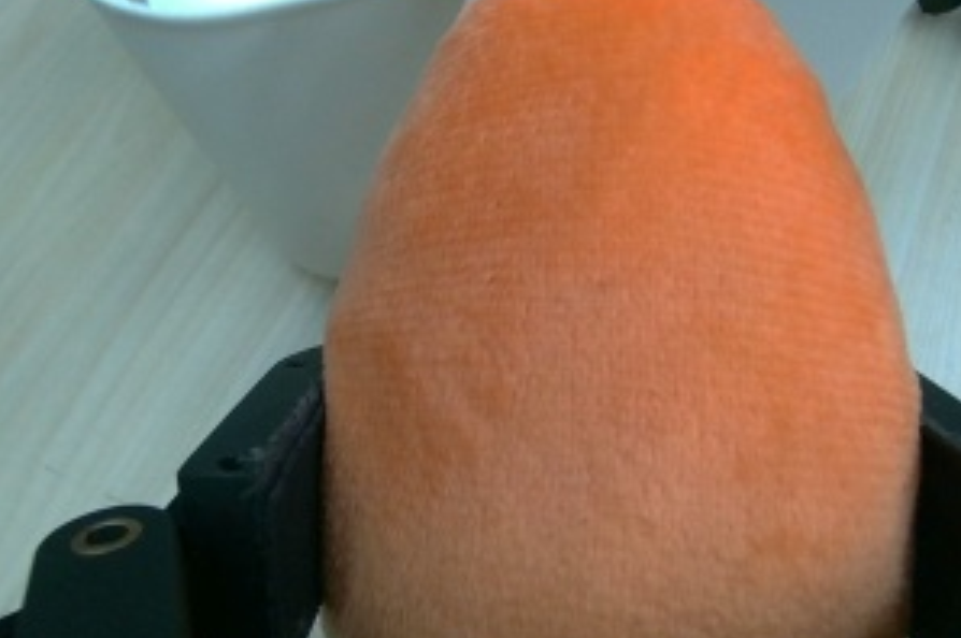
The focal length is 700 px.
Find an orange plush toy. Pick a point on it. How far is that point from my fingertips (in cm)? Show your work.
Where the fingertips would meet: pixel (582, 391), depth ≈ 11.4 cm
Orange plush toy: pixel (620, 346), depth ≈ 6.7 cm
Forward = object depth − fingertip depth = 6.7 − 11.4 = -4.7 cm
Right of the fingertips ≈ 0.0 cm
Down from the fingertips ≈ -0.7 cm
Total distance = √(forward² + right² + down²) = √((-4.7)² + 0.0² + (-0.7)²) = 4.8 cm
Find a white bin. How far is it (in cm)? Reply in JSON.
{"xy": [275, 136], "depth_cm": 16.7}
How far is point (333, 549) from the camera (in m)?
0.078
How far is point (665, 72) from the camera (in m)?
0.074
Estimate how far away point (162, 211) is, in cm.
28.3
